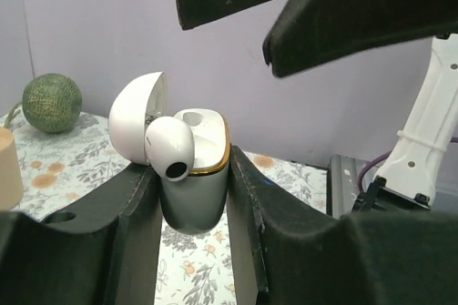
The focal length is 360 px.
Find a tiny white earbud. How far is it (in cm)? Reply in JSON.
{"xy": [170, 149], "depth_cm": 10.3}
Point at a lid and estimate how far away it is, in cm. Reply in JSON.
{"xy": [142, 102], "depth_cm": 10.5}
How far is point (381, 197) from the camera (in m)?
0.42
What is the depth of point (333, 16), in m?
0.09
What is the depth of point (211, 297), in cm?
44.1
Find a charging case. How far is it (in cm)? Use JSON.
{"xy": [194, 199], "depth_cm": 10.9}
